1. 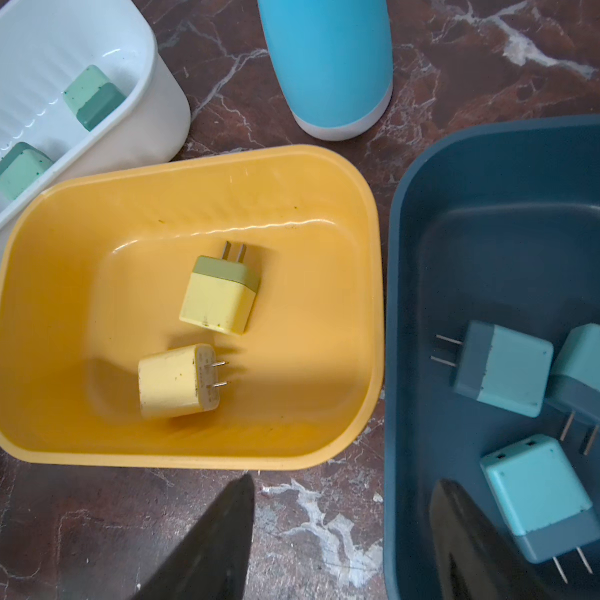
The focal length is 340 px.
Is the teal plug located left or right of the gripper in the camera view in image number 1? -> right
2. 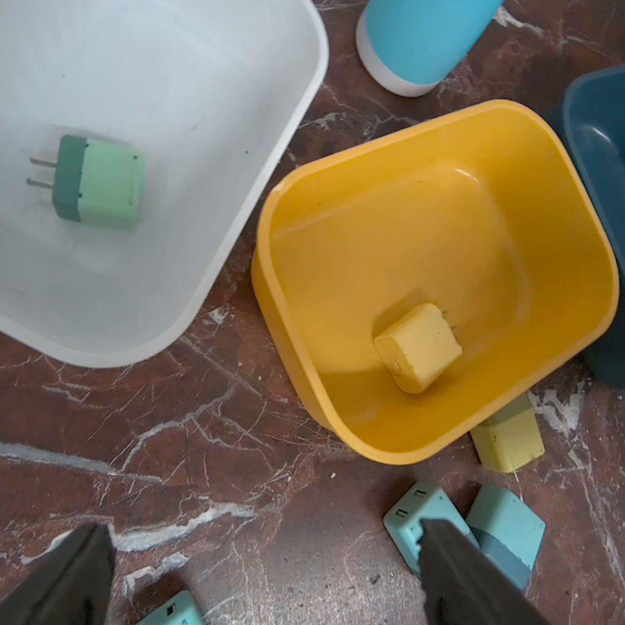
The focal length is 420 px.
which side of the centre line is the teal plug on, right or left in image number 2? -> left
